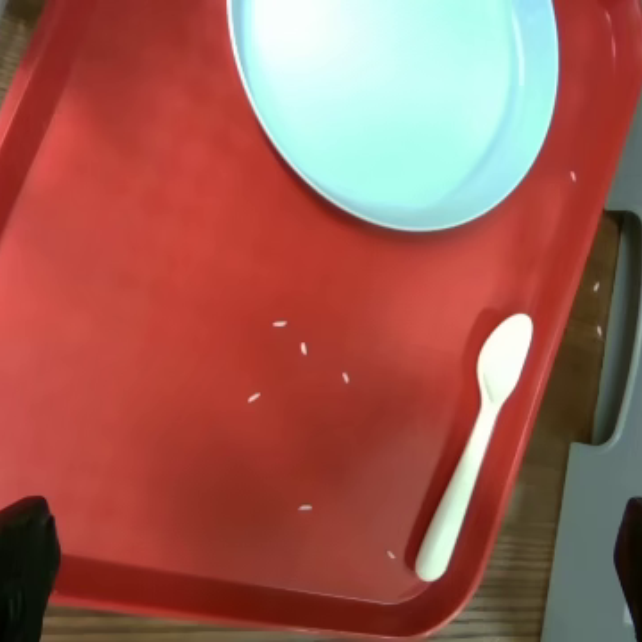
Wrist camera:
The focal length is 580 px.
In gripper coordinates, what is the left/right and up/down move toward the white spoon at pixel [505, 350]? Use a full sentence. The in-plane displacement from the gripper axis to the white spoon at pixel [505, 350] amounts to 9.4cm right and 8.8cm down.
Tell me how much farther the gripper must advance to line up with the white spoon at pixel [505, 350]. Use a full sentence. In the pointing direction, the distance still to close between the jaws and the white spoon at pixel [505, 350] is 22.0cm.
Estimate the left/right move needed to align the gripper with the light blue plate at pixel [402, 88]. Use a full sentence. Laterally, the light blue plate at pixel [402, 88] lies away from the gripper tips by 3.1cm right.
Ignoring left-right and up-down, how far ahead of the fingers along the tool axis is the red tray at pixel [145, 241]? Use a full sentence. Moving straight along its axis, the tool tip reaches the level of the red tray at pixel [145, 241] after 16.7cm.
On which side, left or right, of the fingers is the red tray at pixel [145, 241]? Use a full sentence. Aligning the TCP with the red tray at pixel [145, 241] requires a shift to the left.
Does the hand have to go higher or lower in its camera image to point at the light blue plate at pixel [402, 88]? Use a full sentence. For the fingers to point right at the light blue plate at pixel [402, 88], the wrist-cam view says move up.
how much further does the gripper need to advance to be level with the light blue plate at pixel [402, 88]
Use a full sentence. Only counting the approach direction, the light blue plate at pixel [402, 88] is forward of the fingertip plane by 24.8cm.
